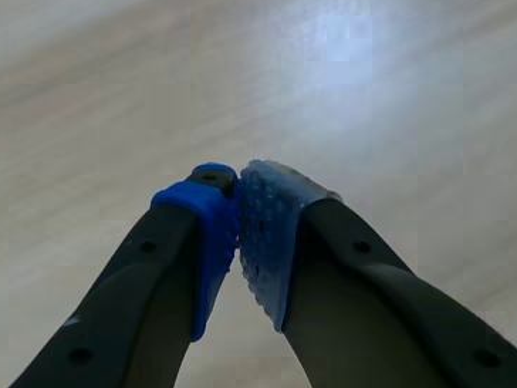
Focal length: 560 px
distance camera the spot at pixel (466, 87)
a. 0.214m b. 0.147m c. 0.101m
a
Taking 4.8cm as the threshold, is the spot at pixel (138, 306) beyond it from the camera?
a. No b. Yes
b
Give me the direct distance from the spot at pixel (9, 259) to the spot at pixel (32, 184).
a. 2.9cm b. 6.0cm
a
